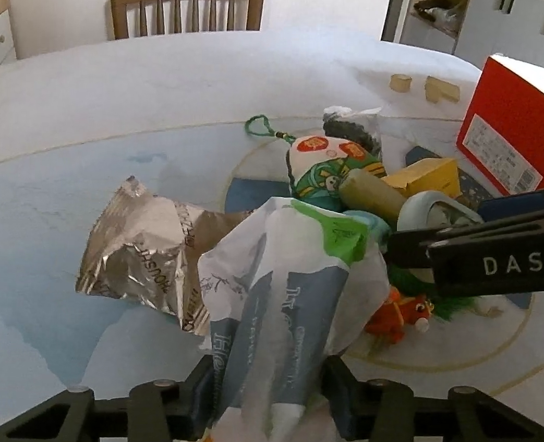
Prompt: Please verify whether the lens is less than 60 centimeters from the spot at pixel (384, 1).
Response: no

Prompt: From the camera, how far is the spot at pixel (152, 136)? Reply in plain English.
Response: 33.3 centimeters or so.

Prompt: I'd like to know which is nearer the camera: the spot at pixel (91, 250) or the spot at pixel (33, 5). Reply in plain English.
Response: That's the spot at pixel (91, 250).

